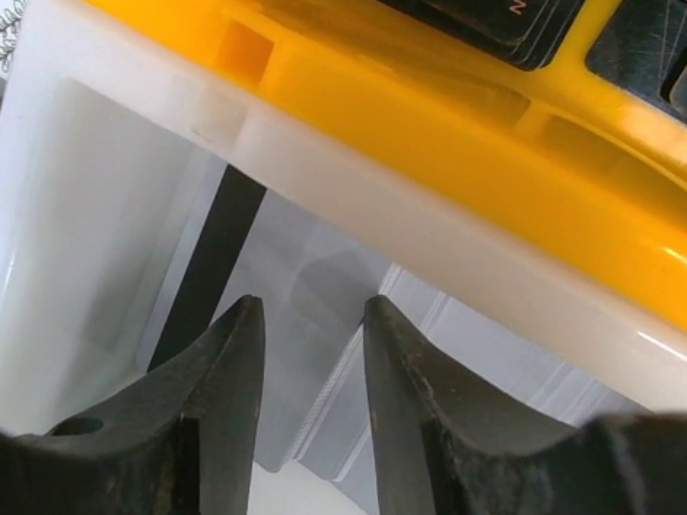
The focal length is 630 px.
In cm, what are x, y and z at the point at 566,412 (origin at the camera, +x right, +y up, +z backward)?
(5.7, -3.9, -16.5)

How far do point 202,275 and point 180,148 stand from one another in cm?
4.0

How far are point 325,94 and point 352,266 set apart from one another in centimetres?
9.4

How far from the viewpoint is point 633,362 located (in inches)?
3.14

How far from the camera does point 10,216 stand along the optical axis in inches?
4.03

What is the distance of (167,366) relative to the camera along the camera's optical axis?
0.099 metres

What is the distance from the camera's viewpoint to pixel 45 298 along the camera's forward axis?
0.120m

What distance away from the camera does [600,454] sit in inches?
1.33

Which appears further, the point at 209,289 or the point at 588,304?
the point at 209,289

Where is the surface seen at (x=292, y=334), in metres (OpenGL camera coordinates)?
(-0.015, -0.022, -0.182)

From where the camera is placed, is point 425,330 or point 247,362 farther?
point 425,330

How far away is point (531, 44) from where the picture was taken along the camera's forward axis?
0.132 metres

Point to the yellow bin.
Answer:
(595,167)

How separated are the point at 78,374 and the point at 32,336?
0.110ft

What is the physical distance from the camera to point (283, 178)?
0.085m

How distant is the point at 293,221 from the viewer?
17.1 cm

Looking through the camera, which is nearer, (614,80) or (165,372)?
(165,372)

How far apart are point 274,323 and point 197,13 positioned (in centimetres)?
11.3
